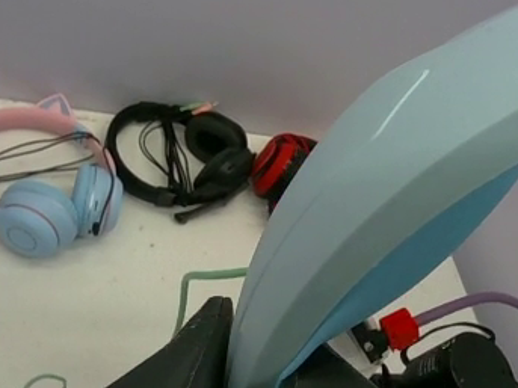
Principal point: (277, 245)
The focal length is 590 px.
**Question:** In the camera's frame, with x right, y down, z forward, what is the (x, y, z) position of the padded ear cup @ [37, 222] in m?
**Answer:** (-0.248, -0.023, 0.605)

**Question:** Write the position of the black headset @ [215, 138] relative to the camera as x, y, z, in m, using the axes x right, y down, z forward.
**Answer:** (-0.087, -0.148, 0.819)

